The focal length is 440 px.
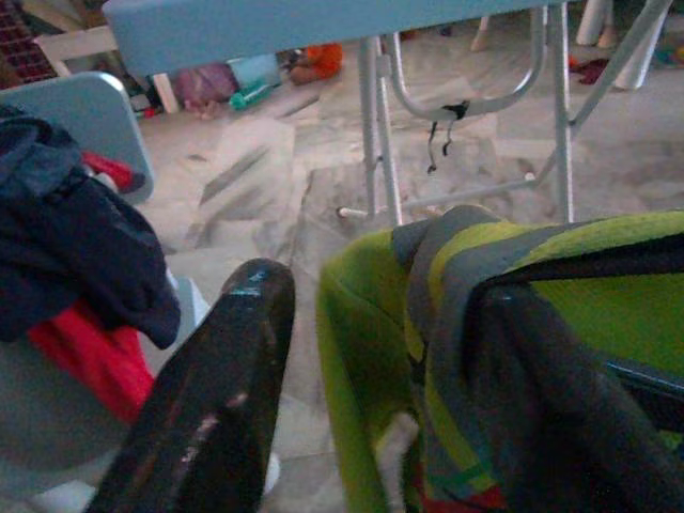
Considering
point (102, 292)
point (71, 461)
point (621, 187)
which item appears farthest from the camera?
point (621, 187)

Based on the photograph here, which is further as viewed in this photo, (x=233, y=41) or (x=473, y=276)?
(x=233, y=41)

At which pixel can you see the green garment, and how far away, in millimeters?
(460,310), 83 millimeters

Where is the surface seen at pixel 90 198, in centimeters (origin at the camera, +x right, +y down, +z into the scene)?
(-22.6, -5.2, 38.1)

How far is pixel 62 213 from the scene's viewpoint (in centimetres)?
36.3

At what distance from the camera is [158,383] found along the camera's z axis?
0.062m

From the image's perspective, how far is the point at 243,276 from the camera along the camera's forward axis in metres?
0.088

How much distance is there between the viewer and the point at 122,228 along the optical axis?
39.8cm

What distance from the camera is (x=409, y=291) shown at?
11.7cm

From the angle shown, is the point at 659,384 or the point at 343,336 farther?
the point at 343,336

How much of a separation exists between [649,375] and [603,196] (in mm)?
1255

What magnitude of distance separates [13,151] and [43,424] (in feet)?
0.942

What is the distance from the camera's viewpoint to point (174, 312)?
461 mm

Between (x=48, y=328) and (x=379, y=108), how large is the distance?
2.067 feet

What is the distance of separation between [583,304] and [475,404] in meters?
0.030

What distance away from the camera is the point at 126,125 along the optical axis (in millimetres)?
589

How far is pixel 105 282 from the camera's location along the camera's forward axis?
0.384 m

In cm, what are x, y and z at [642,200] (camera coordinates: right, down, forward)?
(77.5, -14.9, 112.5)
